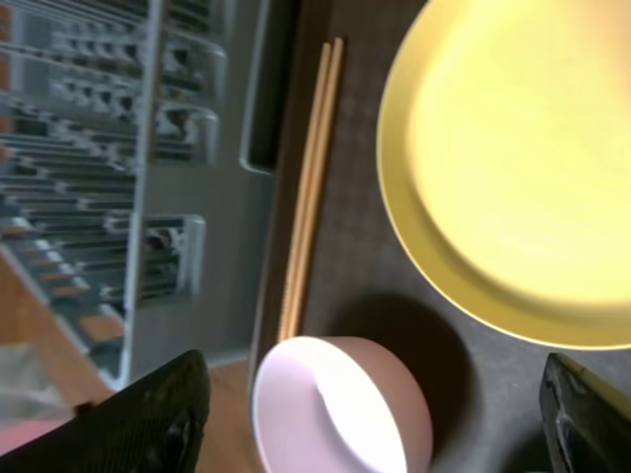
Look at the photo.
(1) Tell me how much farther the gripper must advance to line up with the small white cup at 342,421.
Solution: About 13.8 cm along the axis.
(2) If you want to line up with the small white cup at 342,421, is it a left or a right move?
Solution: Left, judging by the image.
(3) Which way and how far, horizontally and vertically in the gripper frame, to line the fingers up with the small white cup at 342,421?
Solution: Move the gripper 1.9 cm left and 16.4 cm down.
